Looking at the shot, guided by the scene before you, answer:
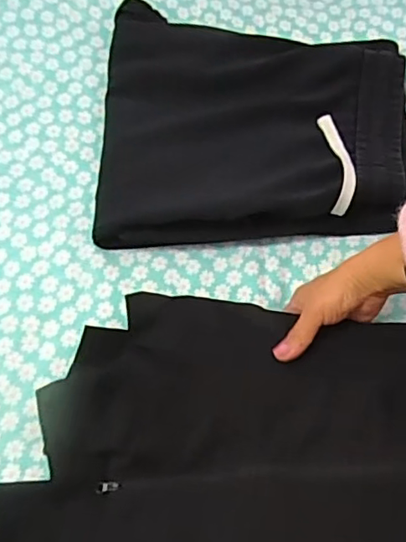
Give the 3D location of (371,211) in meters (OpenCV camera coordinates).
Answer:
(0.177, -0.061, 0.547)

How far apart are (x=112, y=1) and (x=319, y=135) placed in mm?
324

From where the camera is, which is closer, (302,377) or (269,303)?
(302,377)

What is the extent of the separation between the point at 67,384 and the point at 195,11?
49.0 cm

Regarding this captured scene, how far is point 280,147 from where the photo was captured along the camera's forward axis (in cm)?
58.1

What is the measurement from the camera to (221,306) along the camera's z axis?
20.50 inches

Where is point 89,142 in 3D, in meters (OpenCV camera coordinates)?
(-0.116, -0.141, 0.657)

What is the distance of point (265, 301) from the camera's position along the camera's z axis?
546 mm

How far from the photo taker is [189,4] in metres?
0.724

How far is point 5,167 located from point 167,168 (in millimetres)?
181

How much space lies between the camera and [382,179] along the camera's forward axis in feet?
1.730

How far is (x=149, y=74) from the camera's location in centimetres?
64.7

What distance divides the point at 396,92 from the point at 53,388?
461 mm

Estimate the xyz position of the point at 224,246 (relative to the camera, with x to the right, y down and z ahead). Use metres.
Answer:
(0.029, -0.024, 0.581)

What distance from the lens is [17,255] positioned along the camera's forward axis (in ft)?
1.960

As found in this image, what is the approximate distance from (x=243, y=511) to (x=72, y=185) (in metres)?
0.380

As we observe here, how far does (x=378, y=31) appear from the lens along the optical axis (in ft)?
2.201

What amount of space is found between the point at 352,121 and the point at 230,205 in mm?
171

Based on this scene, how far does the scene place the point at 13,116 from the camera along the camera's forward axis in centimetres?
67.3
